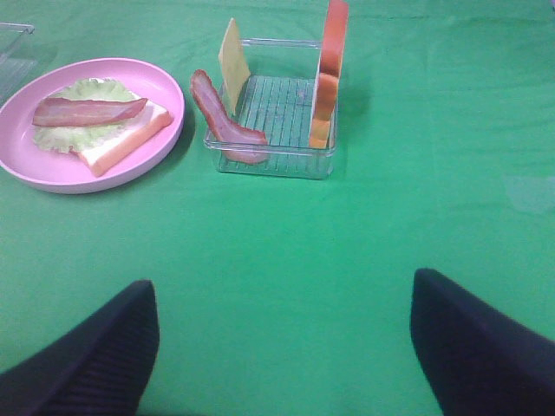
Question: Find: distance between gripper tips and the strip located at (56, 112).
Answer: 443 mm

